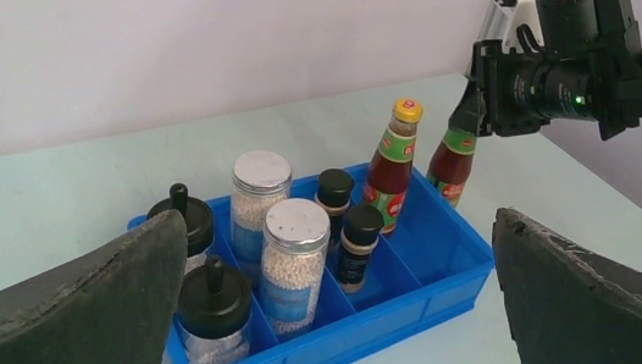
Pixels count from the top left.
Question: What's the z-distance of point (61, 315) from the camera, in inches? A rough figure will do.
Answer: roughly 3 inches

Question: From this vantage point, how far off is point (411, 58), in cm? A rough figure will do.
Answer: roughly 99 centimetres

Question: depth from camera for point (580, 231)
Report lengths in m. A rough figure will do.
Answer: roughly 0.75 metres

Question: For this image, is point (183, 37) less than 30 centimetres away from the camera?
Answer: nope

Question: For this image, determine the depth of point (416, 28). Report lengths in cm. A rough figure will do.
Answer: roughly 94 centimetres

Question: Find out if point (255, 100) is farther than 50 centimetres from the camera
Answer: yep

